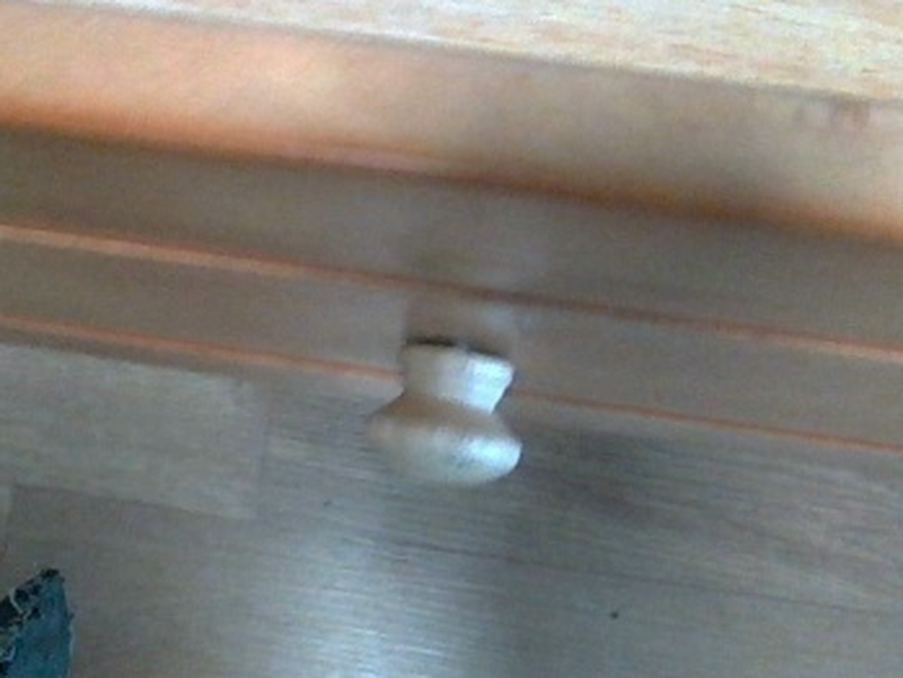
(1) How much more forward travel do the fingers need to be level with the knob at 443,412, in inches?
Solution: 2 in
